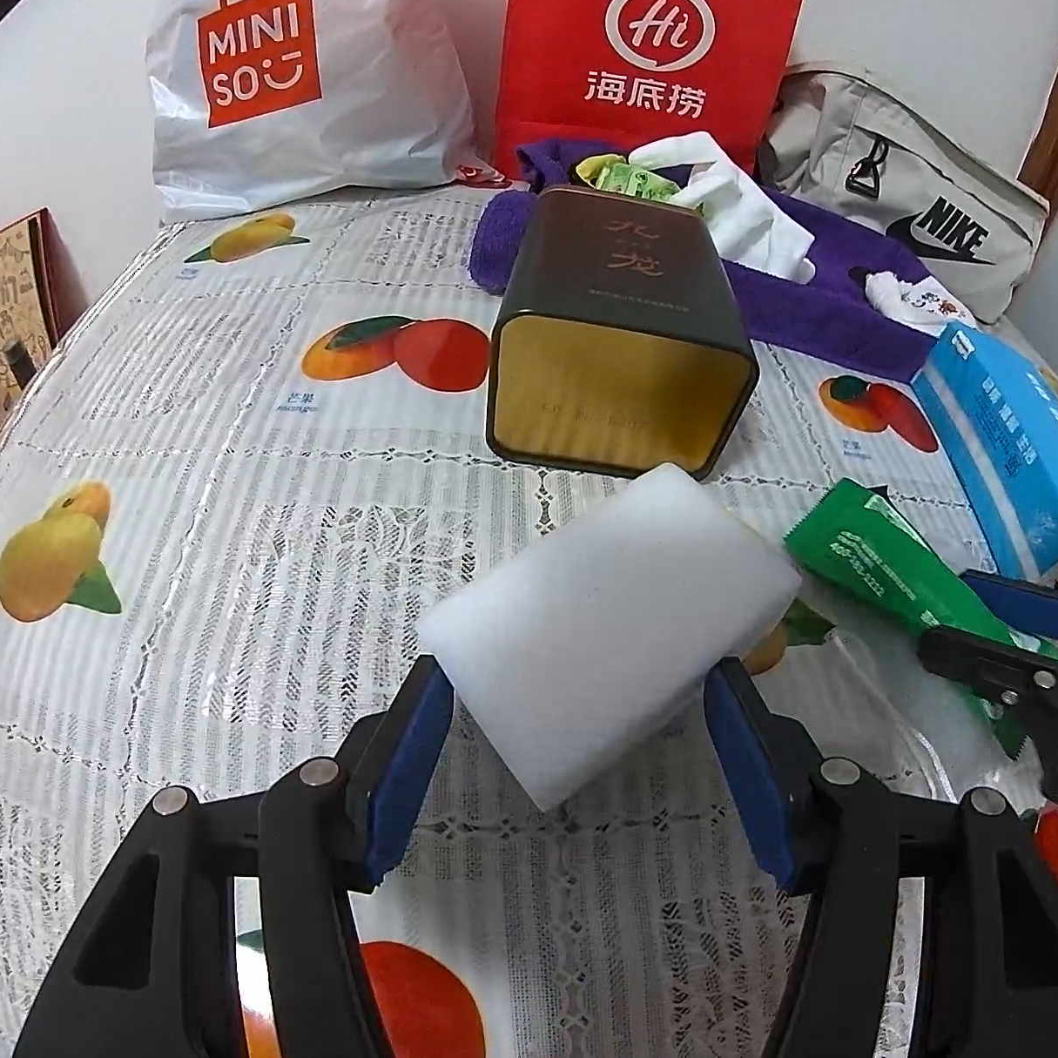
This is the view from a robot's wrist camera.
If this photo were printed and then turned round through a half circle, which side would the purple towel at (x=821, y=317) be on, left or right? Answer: left
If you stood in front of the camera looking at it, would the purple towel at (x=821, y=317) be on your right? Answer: no
